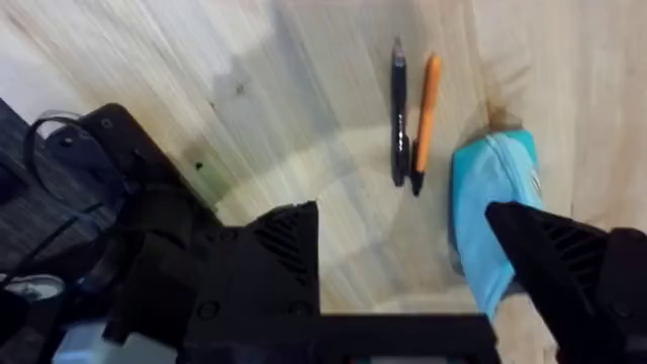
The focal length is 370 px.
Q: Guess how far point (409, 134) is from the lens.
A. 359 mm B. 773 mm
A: A. 359 mm
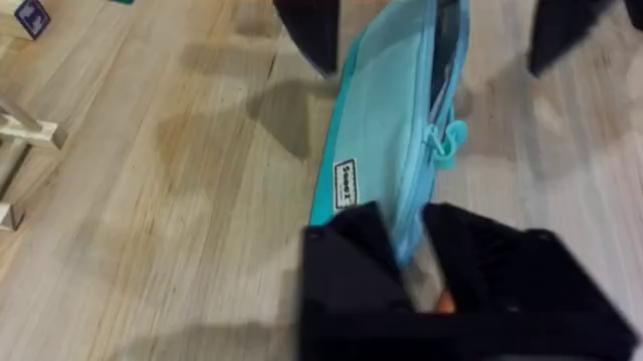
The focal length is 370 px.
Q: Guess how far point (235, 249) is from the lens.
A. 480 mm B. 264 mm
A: B. 264 mm
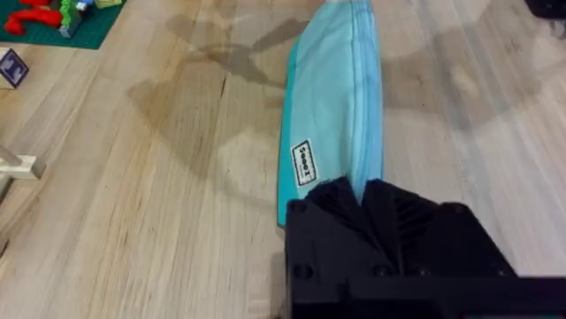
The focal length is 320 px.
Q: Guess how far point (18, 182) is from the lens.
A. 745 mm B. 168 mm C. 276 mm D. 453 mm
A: C. 276 mm
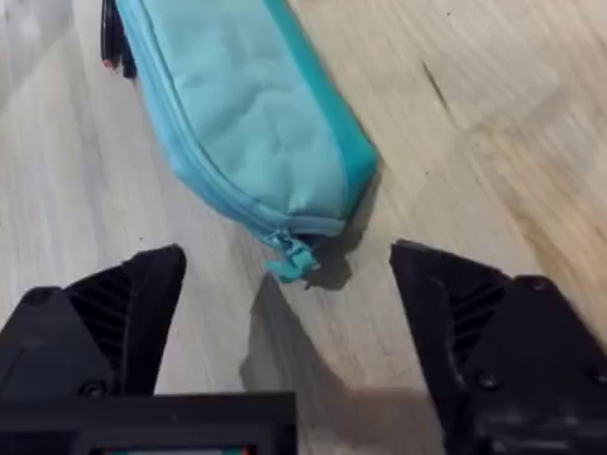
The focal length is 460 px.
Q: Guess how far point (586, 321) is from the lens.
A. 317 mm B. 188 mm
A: B. 188 mm
